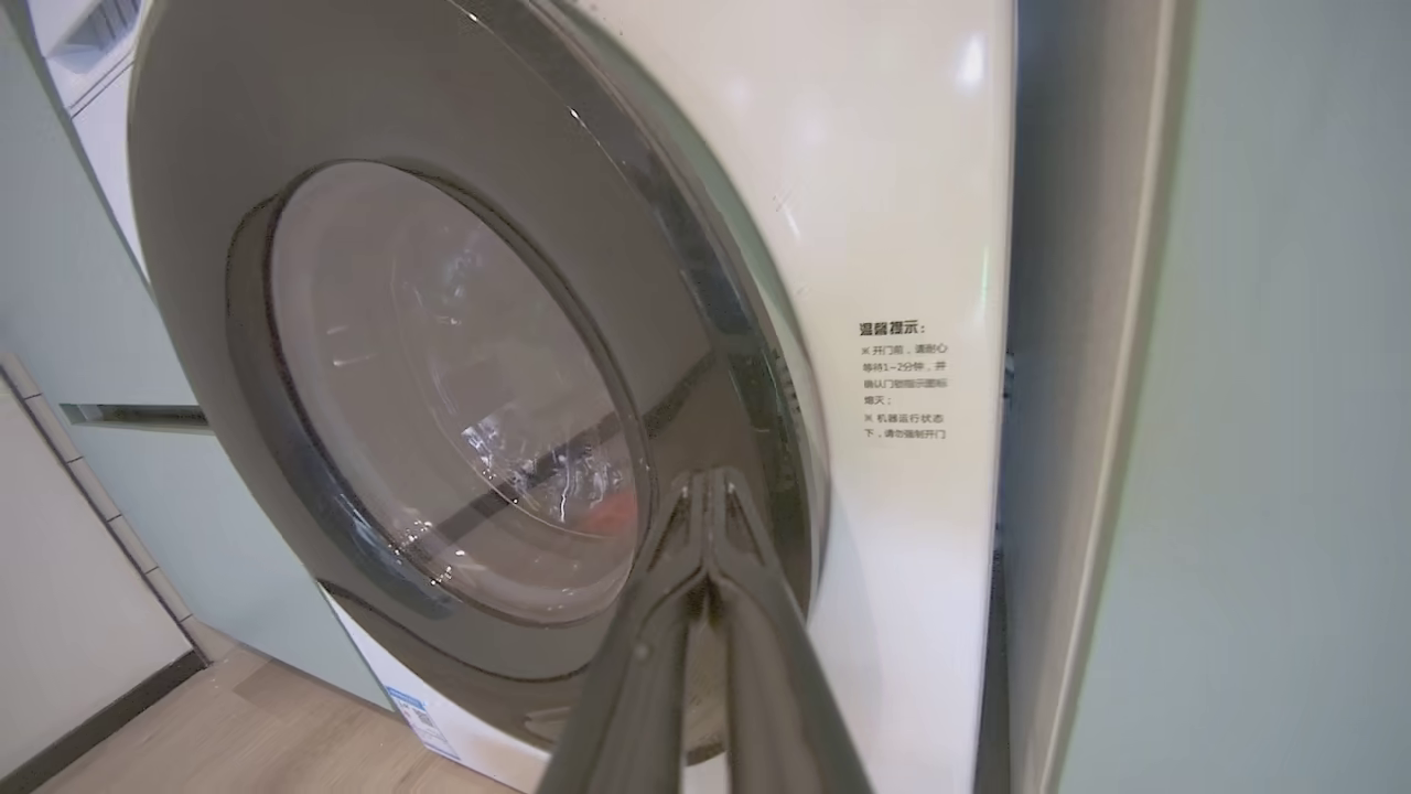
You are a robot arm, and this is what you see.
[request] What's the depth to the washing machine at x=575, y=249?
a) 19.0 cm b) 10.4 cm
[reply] a
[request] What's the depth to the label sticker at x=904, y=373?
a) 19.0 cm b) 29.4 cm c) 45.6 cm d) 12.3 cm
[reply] a
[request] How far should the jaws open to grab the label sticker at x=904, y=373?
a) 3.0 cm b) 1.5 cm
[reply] a
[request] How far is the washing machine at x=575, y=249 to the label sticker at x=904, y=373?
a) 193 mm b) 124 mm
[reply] b
